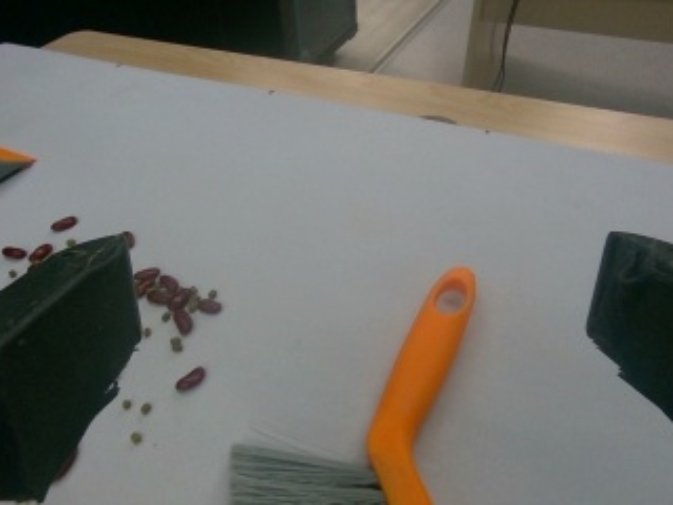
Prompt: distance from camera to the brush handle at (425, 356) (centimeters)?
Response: 21.4 centimeters

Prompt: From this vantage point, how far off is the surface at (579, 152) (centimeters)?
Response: 34.1 centimeters

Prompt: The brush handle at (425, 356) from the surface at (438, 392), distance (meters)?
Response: 0.017 meters

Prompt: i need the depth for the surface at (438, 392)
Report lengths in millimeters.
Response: 213 millimeters

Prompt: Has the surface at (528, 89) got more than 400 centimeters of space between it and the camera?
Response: nope

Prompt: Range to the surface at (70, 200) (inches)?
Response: 13.3 inches

